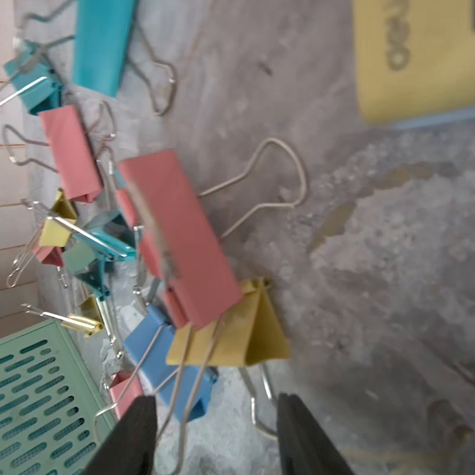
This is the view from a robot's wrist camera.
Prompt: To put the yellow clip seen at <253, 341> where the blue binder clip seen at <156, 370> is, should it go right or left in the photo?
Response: left

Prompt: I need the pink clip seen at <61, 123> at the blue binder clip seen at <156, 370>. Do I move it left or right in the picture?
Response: right

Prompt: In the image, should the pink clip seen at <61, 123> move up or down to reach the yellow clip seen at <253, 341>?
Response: down

